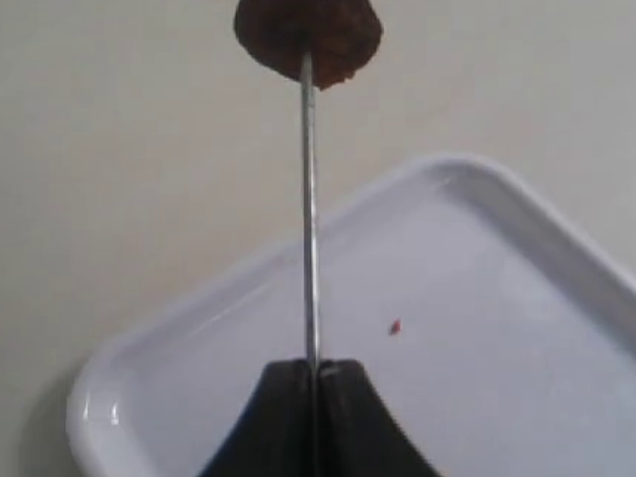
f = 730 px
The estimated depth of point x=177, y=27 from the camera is 0.36 m.
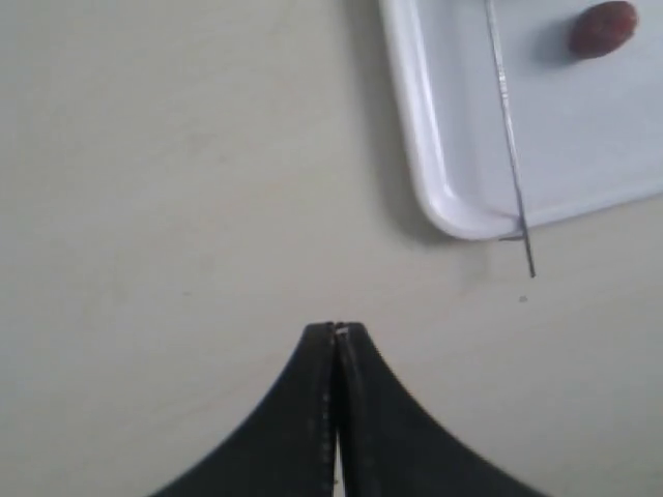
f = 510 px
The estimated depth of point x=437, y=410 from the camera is 0.26 m.
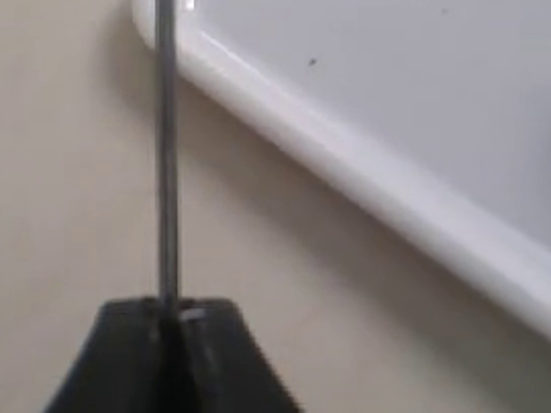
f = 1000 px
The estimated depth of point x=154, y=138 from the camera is 0.26 m.
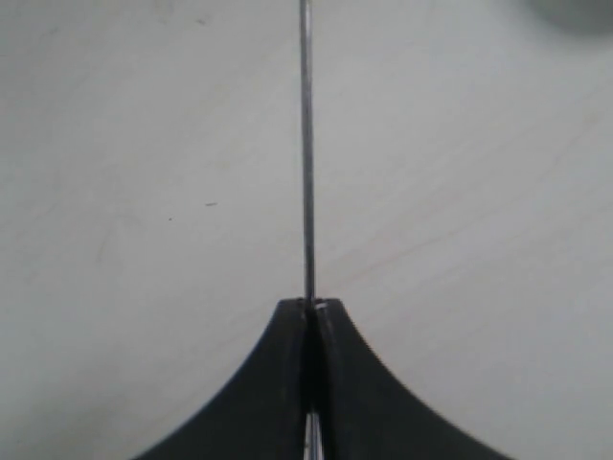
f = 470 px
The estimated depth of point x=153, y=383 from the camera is 0.19 m.
